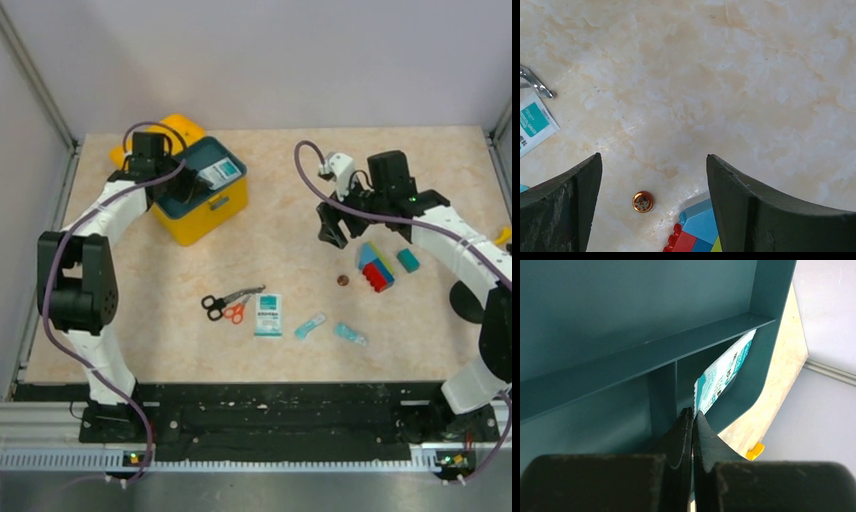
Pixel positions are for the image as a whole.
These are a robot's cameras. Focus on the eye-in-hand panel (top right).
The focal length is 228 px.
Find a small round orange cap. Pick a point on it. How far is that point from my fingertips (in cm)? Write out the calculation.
Where the fingertips would meet: pixel (653, 159), depth ≈ 14.9 cm
Small round orange cap: pixel (641, 201), depth ≈ 28.1 cm
Forward = object depth - fingertip depth = 28.1 - 14.9 = 13.2 cm
Right of the fingertips ≈ -1.8 cm
Down from the fingertips ≈ 7.1 cm
Total distance = sqrt(forward^2 + right^2 + down^2) = sqrt(13.2^2 + (-1.8)^2 + 7.1^2) = 15.1 cm
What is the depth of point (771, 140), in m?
0.280
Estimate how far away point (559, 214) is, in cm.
8.3
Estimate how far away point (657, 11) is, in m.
0.291
